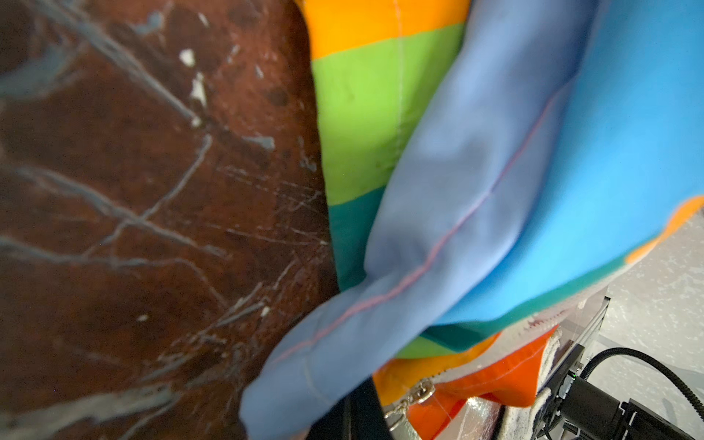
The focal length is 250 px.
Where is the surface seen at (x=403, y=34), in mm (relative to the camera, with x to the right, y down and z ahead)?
(12, -40, 57)

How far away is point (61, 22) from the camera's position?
4.1 centimetres

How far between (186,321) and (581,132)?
3.74 inches

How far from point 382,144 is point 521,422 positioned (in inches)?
14.90

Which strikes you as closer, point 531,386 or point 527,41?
point 527,41

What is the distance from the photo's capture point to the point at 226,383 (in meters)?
0.07

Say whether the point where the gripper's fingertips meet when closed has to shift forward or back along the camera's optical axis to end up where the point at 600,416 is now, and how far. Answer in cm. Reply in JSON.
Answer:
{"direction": "forward", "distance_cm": 25.7}

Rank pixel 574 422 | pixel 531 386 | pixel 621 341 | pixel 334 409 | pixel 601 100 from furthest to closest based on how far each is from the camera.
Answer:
pixel 621 341, pixel 574 422, pixel 531 386, pixel 334 409, pixel 601 100

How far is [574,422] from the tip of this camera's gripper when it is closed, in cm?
49.7

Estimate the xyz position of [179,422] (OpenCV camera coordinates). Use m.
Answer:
(-0.047, 0.052, 0.068)

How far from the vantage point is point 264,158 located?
0.06 meters

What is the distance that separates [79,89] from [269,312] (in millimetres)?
62

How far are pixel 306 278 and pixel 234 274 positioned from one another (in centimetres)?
2.2

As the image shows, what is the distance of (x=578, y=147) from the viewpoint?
0.05 metres

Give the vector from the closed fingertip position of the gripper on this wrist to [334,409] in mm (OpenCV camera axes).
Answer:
(-3, -4, -28)

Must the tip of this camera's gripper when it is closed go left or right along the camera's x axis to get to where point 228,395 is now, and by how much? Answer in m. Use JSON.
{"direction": "left", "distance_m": 0.036}

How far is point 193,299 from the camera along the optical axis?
0.06 metres

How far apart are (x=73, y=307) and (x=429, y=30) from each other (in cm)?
9.5

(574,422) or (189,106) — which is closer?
(189,106)

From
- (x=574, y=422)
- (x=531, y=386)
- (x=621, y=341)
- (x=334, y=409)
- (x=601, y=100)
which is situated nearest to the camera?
(x=601, y=100)

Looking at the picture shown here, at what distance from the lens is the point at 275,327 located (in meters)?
0.08

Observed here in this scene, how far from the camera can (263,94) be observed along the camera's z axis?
6.0 centimetres

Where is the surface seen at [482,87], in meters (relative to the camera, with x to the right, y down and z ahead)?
(0.029, -0.027, 0.054)

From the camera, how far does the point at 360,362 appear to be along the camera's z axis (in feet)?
0.21

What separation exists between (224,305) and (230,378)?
0.02m

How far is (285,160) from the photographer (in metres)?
0.07

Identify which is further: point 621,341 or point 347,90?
point 621,341
